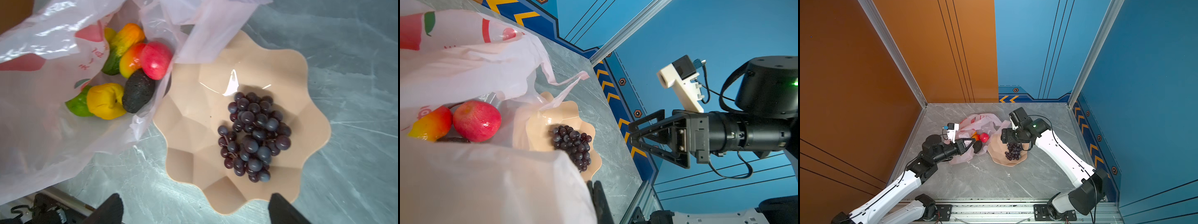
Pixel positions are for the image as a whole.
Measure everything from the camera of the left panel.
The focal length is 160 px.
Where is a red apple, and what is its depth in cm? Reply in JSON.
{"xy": [156, 59], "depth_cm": 27.7}
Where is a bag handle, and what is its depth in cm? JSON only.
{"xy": [222, 9], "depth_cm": 14.5}
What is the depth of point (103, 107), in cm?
31.5
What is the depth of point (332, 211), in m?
0.253
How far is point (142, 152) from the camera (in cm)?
35.7
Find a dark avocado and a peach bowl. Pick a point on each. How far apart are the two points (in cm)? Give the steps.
Dark avocado: pixel (138, 91), depth ≈ 30.8 cm
Peach bowl: pixel (197, 110), depth ≈ 30.4 cm
Offset across the image ≈ 11.8 cm
Depth offset = 30.8 − 30.4 = 0.4 cm
Straight-line distance = √(offset across the image² + depth offset²) = √(11.8² + 0.4²) = 11.8 cm
